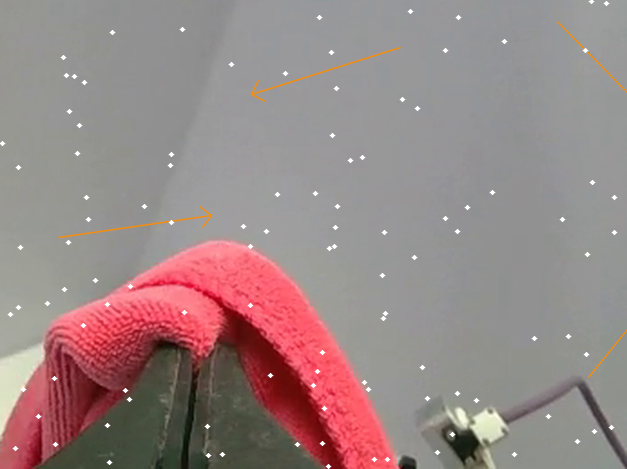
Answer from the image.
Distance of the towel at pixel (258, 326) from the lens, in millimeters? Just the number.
136
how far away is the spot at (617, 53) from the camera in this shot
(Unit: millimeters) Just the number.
727
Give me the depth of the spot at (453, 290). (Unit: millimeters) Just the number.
842
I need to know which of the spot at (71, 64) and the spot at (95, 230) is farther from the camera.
spot at (95, 230)
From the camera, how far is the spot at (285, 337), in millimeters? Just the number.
140
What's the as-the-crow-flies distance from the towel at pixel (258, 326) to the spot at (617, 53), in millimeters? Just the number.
689
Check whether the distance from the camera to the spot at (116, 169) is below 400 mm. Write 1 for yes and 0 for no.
0
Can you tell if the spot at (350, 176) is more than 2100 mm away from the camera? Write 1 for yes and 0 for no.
0
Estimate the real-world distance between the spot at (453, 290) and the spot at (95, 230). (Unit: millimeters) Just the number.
460
